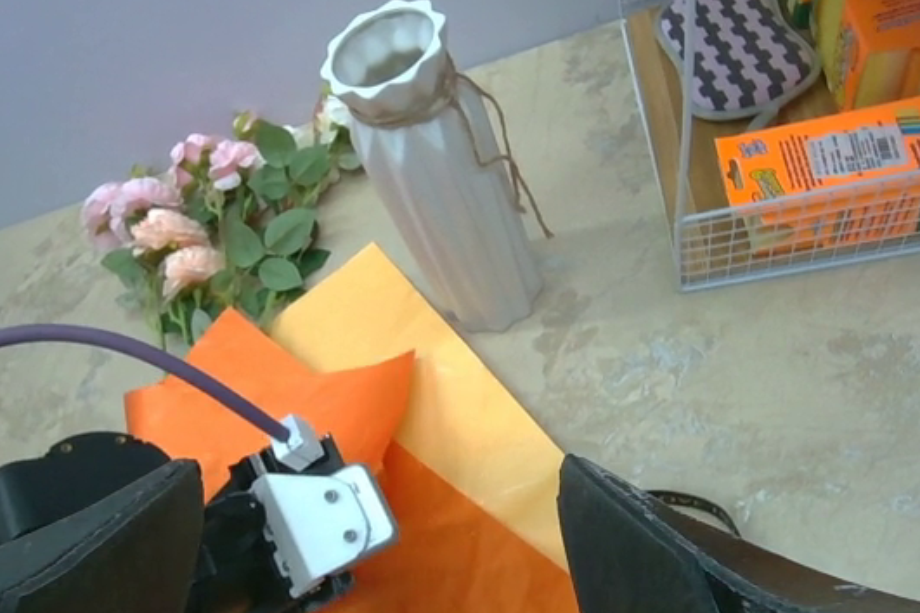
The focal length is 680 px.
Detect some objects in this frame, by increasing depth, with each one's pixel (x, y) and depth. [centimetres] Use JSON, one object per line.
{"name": "white ceramic vase", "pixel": [425, 141], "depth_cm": 36.9}
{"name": "yellow paper sheet", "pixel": [460, 421], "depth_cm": 51.2}
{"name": "pink flower bouquet", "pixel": [233, 220], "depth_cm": 62.7}

